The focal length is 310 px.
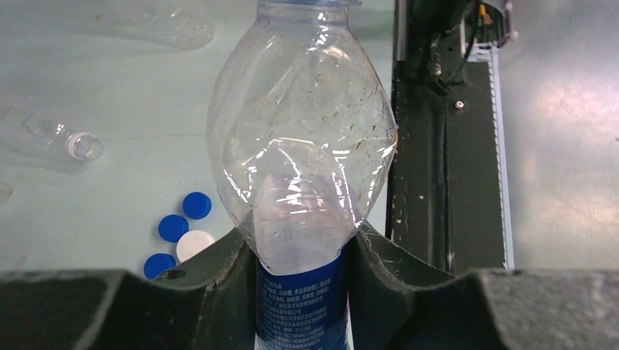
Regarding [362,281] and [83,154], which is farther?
[83,154]

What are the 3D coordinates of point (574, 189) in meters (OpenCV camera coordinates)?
(0.296, 0.016, 0.350)

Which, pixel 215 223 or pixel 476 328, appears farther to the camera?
pixel 215 223

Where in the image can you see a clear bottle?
[303,139]

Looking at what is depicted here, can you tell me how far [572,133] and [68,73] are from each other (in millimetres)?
658

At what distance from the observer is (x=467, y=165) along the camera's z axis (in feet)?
1.18

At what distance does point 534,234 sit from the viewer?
1.099 ft

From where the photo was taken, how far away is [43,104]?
413 mm

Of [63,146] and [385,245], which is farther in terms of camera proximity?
[63,146]

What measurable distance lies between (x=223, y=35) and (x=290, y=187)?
42.5 centimetres

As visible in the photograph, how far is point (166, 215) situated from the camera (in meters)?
0.36

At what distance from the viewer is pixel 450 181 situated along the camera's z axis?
355 mm

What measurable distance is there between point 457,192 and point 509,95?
0.15 metres

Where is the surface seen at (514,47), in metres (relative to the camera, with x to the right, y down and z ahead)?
(0.271, -0.172, 0.416)

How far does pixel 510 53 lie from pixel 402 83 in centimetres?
15.5

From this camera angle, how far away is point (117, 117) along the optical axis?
40.3 centimetres

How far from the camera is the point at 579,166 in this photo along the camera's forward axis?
1.177 ft

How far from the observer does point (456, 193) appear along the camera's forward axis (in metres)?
0.35
